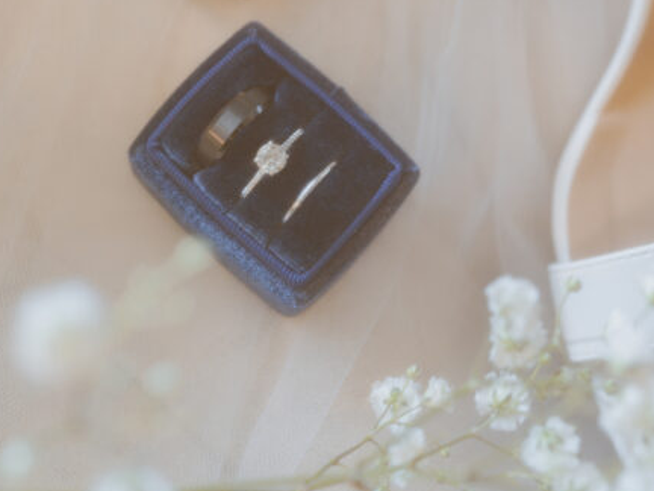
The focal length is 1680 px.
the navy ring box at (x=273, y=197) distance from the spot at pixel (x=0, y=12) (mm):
74
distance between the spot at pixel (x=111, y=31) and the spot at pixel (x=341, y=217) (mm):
68
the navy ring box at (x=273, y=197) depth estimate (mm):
352
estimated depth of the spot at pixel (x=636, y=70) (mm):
382
